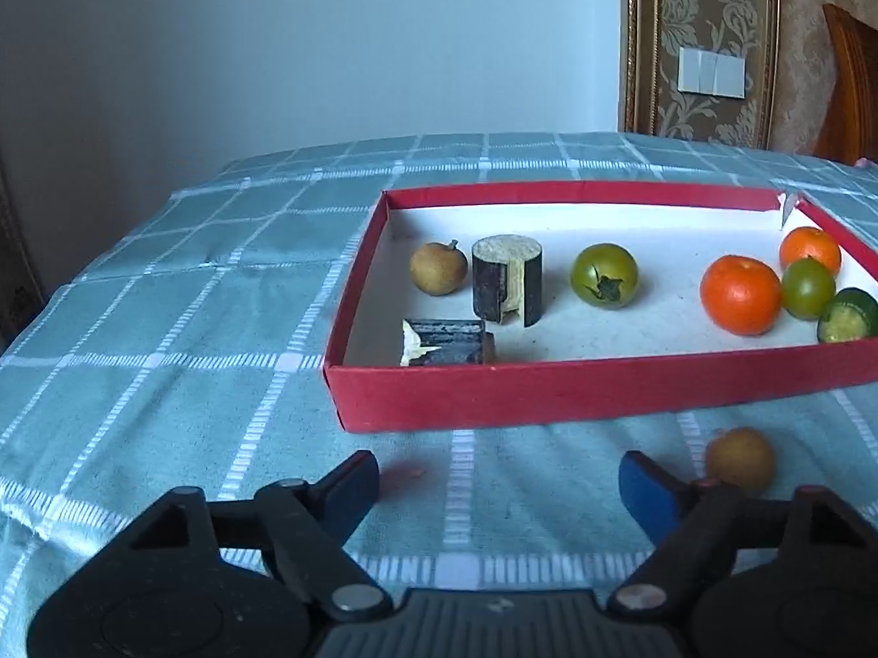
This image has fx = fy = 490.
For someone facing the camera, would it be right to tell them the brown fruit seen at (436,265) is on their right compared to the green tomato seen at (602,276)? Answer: yes
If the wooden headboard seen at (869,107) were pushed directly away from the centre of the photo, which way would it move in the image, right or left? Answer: right
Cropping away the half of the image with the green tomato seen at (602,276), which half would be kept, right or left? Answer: left
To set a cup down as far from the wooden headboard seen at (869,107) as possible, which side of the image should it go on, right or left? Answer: left
